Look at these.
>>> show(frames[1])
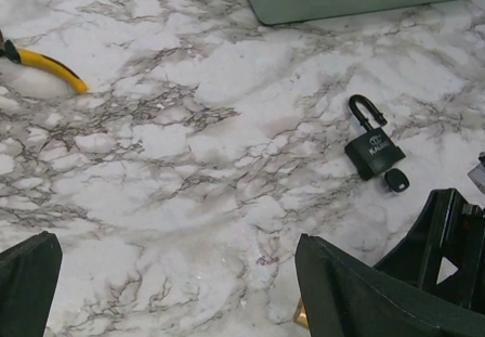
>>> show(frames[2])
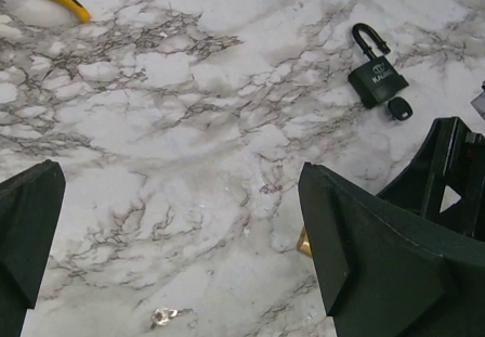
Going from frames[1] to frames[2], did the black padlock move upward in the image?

yes

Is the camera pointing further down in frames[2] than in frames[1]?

yes

